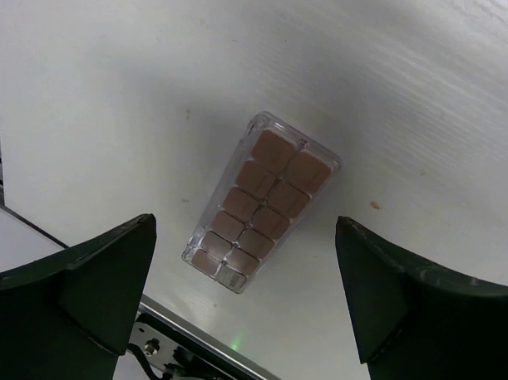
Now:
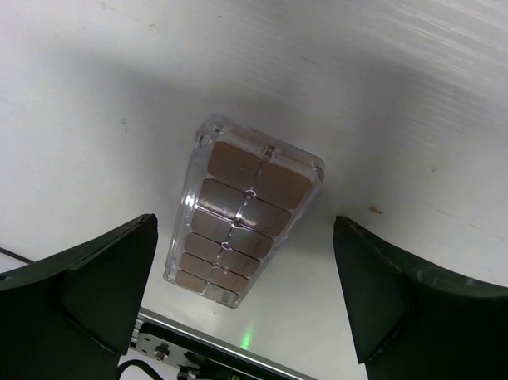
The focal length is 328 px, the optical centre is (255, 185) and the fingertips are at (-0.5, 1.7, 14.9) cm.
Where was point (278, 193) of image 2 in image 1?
[303, 179]
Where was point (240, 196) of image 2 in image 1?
[272, 179]
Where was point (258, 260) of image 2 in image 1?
[272, 242]
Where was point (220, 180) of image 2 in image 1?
[259, 163]
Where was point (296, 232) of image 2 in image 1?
[309, 219]
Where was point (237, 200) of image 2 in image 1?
[268, 182]
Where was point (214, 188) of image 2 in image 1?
[252, 170]
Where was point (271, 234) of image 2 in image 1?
[289, 216]
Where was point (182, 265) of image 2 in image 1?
[203, 244]
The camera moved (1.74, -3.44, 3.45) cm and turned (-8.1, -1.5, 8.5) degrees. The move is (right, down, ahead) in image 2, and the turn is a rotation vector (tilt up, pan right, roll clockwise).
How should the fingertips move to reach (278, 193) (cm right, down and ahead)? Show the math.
In image 1: (303, 179)
Lens distortion: small
With the camera's turn undone = (303, 179) rotated by (8.1, 1.5, -8.5) degrees = (308, 124)
Parallax in y = 124 - 193 = -69 px
Pixels from centre = 124 - 185 = -61 px
Depth = (focal length * move down - pixels from centre * move ahead) / parallax = (328 * (-3.44) - (-61) * 3.45) / (-69) = (-1128.32 - (-210.45)) / (-69) = -917.87 / (-69) = 13.3 cm
Right of the camera = (x - centre x) * depth / focal length = (278 - 255) * 13.3 / 328 = 0.9 cm
Down from the camera = (y - centre y) * depth / focal length = (193 - 185) * 13.3 / 328 = 0.3 cm
From the fingertips = (right, down, depth) - fingertips = (0.9, 0.3, 13.3) - (-0.5, 1.7, 14.9) = (1.4, -1.4, -1.6) cm
Between the fingers? no
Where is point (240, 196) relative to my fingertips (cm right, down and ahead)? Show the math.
In image 1: (272, 179)
Lens distortion: small
With the camera's turn undone = (272, 179) rotated by (8.1, 1.5, -8.5) degrees = (276, 129)
Parallax in y = 129 - 196 = -67 px
Pixels from centre = 129 - 185 = -56 px
Depth = (focal length * move down - pixels from centre * move ahead) / parallax = (328 * (-3.44) - (-56) * 3.45) / (-67) = (-1128.32 - (-193.2)) / (-67) = -935.12 / (-67) = 14.0 cm
Right of the camera = (x - centre x) * depth / focal length = (240 - 255) * 14.0 / 328 = -0.6 cm
Down from the camera = (y - centre y) * depth / focal length = (196 - 185) * 14.0 / 328 = 0.5 cm
From the fingertips = (right, down, depth) - fingertips = (-0.6, 0.5, 14.0) - (-0.5, 1.7, 14.9) = (-0.1, -1.2, -0.9) cm
Between the fingers? maybe
